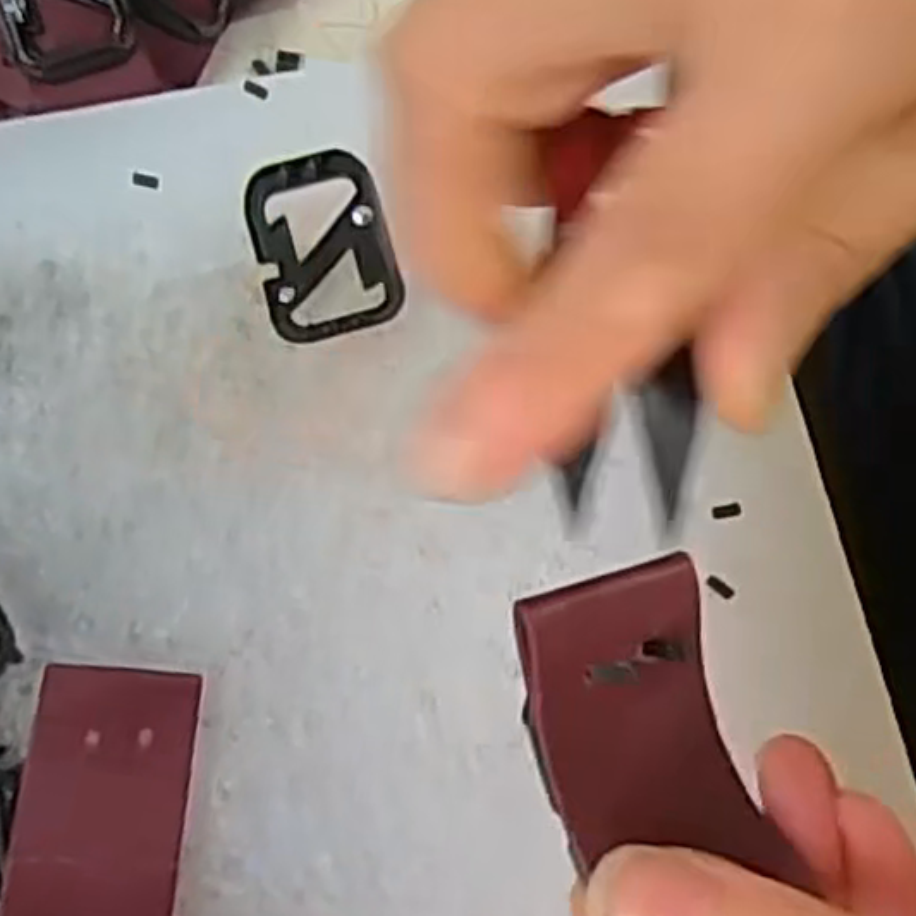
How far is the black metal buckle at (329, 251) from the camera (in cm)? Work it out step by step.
Edge pixels: (297, 156), (344, 336)
Actual span ≈ 3.8 cm
Span in the image = √((344 − 297)² + (336 − 156)²) = 186 px
Focal length ≈ 1150 px
Depth = focal length × actual span ÷ span in the image = 1150 × 3.8 ÷ 186 = 23.5 cm
